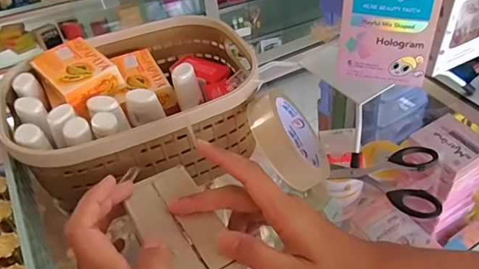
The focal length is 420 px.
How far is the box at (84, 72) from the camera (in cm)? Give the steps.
Edges: (48, 49), (85, 116)
True size ≈ 7.0 cm
Apparent size = √((85 − 48)² + (116 − 49)²) = 77 px
Depth = focal length × true size / apparent size = 420 × 7.0 / 77 = 38.2 cm
